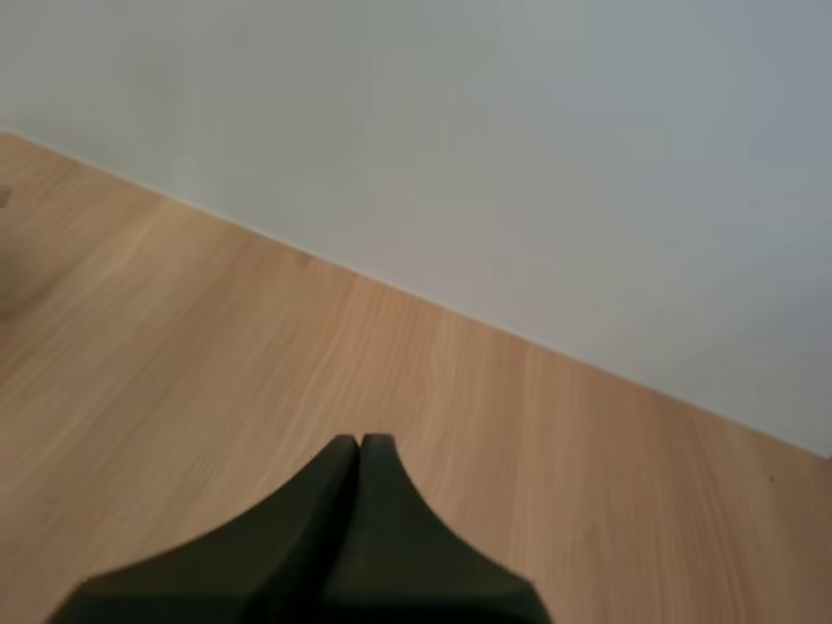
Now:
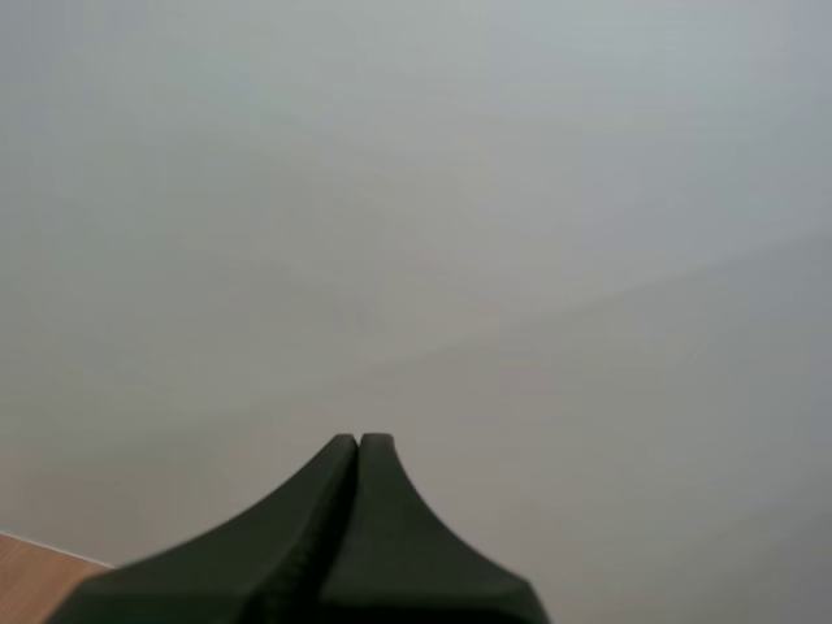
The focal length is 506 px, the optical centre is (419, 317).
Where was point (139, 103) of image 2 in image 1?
out of view
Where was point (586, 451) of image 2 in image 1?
[791, 41]
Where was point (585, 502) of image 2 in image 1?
[758, 127]
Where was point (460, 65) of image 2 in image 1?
out of view
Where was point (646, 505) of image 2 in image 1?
out of view
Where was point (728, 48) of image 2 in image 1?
out of view
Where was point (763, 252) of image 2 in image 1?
out of view
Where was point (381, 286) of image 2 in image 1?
out of view
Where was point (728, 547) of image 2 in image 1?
out of view
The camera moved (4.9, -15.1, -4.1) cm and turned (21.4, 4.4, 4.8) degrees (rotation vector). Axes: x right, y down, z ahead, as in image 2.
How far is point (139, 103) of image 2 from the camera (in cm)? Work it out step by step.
Same point in image 1: out of view, so can't triangulate
Estimated depth ≈ 31.2 cm
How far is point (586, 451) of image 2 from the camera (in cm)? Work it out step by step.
Same point in image 1: (791, 41)
Lens distortion: small
Corrected for the turn = (791, 41) rotated by (-21.4, -4.4, -4.8) degrees = (682, 237)
Parallax in y = 237 - 451 = -214 px
Pixels from centre = 237 - 317 = -80 px
Depth = (focal length × move down - pixels from centre × move ahead) / parallax = (506 × (-15.1) - (-80) × (-4.1)) / (-214) = (-7640.6 - 328) / (-214) = -7968.6 / (-214) = 37.2 cm
